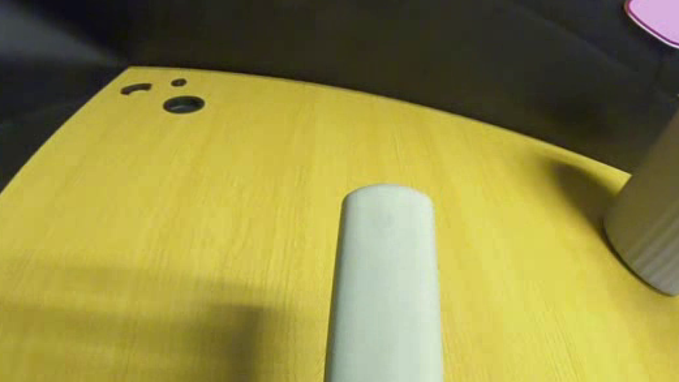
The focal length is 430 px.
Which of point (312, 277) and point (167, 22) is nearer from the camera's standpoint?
point (312, 277)

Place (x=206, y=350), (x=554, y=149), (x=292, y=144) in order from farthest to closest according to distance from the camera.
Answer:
(x=554, y=149)
(x=292, y=144)
(x=206, y=350)

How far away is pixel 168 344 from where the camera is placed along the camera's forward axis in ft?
0.842

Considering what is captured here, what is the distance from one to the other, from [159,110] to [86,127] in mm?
101

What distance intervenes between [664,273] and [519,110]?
1.241ft

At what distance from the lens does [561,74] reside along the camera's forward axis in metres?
0.586

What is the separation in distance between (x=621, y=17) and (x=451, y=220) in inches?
18.25

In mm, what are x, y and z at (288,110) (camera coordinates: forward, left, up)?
(569, 70, 130)

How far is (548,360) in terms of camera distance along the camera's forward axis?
302 mm

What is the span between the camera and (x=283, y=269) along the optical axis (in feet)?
1.098

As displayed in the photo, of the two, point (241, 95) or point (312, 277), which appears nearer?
point (312, 277)

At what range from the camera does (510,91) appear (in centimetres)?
62.8

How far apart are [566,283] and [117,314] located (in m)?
0.435

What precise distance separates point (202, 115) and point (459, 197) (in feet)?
1.124

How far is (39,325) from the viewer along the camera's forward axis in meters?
0.242

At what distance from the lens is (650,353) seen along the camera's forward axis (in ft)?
1.079

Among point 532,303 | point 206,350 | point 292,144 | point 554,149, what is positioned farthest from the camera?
point 554,149

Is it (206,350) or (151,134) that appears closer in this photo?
(206,350)

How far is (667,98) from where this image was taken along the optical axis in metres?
0.570

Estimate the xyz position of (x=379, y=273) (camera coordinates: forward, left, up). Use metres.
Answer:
(0.129, -0.013, -0.029)

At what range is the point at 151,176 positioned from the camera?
40.4cm

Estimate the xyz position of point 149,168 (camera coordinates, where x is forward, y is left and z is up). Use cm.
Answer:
(41.3, 20.0, 3.6)

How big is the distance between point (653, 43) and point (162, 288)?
75.8cm
